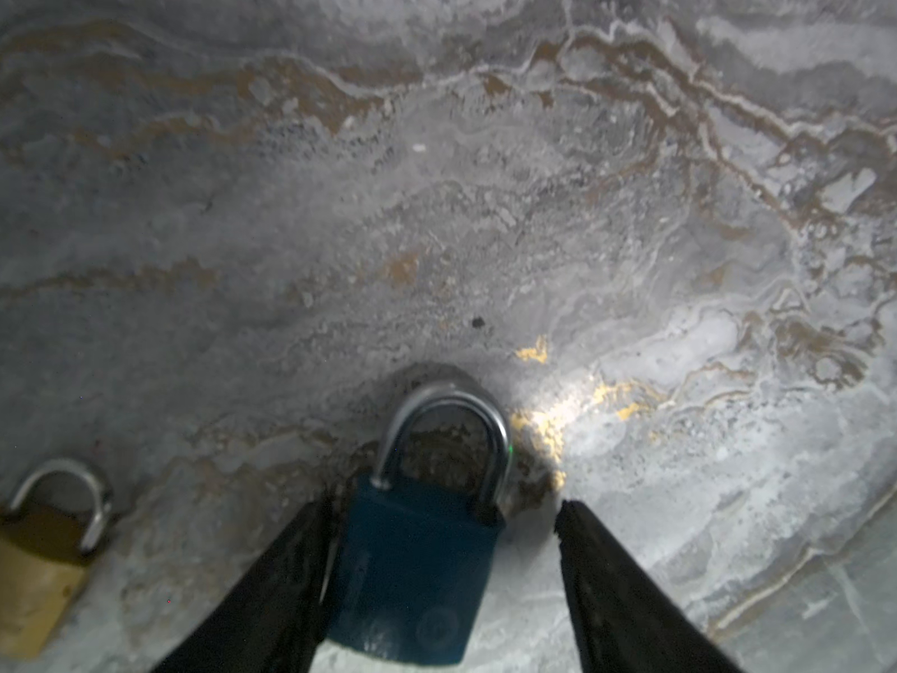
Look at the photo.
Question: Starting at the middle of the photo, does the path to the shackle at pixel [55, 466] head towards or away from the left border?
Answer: towards

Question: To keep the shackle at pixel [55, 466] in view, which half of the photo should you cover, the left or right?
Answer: right

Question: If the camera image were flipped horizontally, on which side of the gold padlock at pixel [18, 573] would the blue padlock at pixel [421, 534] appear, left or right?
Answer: left

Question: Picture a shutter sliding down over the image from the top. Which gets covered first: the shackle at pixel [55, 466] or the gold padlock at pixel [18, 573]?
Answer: the shackle

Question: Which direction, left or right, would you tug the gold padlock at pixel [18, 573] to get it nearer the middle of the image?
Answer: right

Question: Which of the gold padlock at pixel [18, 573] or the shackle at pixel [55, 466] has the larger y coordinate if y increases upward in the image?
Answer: the shackle

